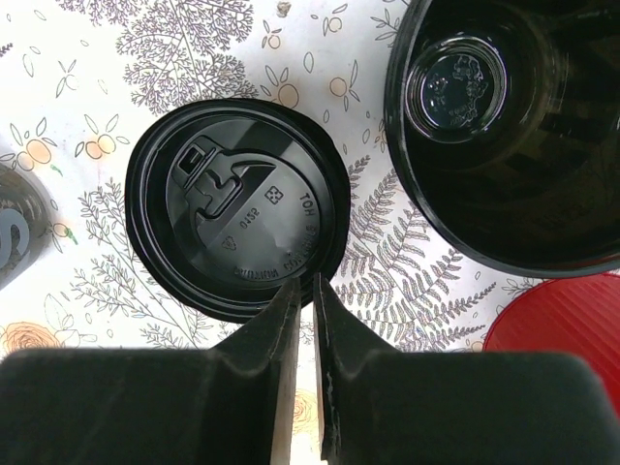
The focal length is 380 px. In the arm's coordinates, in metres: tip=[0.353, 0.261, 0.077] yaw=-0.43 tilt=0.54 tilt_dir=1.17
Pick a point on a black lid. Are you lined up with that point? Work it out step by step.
Black lid: pixel (237, 191)
Spot straight below the gripper: (307, 269)
Gap right in the picture ≈ -0.030 m
Gap up in the picture ≈ 0.034 m
Picture right, in the arm's axes = (cos(yaw), sin(yaw)) = (cos(-0.43), sin(-0.43)) = (0.909, -0.417)
Picture up, in the arm's axes = (-sin(yaw), cos(yaw)) = (0.417, 0.909)
Move = gap right × picture right + gap up × picture up = -0.030 × (0.909, -0.417) + 0.034 × (0.417, 0.909) = (-0.013, 0.043) m
New position = tip + move = (0.353, 0.261) + (-0.013, 0.043) = (0.340, 0.304) m
Length of the move = √((-0.013)² + 0.043²) = 0.045 m
Lined up (within 0.02 m)? 0.045 ≥ 0.02, so no
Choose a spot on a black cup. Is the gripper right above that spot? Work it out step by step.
Black cup: pixel (502, 91)
Spot straight below the gripper: (307, 269)
Gap right in the picture ≈ 0.085 m
Gap up in the picture ≈ 0.074 m
Picture right, in the arm's axes = (cos(yaw), sin(yaw)) = (cos(-0.43), sin(-0.43)) = (0.909, -0.417)
Picture up, in the arm's axes = (-sin(yaw), cos(yaw)) = (0.417, 0.909)
Move = gap right × picture right + gap up × picture up = 0.085 × (0.909, -0.417) + 0.074 × (0.417, 0.909) = (0.108, 0.032) m
New position = tip + move = (0.353, 0.261) + (0.108, 0.032) = (0.461, 0.293) m
Length of the move = √(0.108² + 0.032²) = 0.113 m
Lined up (within 0.02 m)? 0.113 ≥ 0.02, so no
